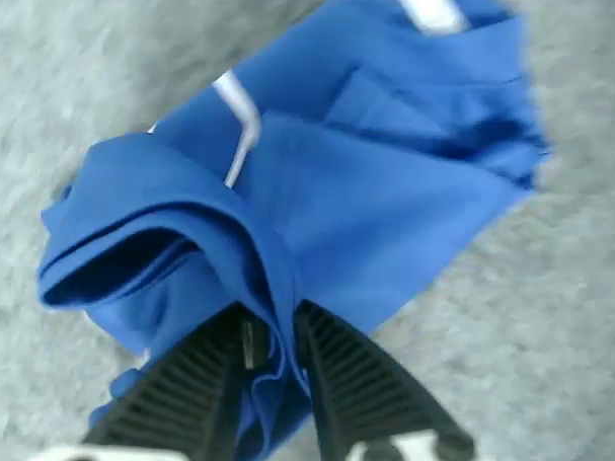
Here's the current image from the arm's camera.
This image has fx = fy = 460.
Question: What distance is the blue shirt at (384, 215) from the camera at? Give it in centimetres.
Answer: About 17.3 centimeters

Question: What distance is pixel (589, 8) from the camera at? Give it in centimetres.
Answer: About 18.7 centimeters

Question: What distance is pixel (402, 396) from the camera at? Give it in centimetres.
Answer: About 9.0 centimeters

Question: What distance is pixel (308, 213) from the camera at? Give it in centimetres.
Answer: About 17.7 centimeters

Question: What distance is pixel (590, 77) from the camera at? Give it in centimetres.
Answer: About 19.2 centimeters

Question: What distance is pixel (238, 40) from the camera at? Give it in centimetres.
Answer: About 19.0 centimeters

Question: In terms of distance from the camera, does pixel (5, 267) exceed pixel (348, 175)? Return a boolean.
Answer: True

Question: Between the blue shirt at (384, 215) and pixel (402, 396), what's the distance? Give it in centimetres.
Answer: About 9.2 centimeters

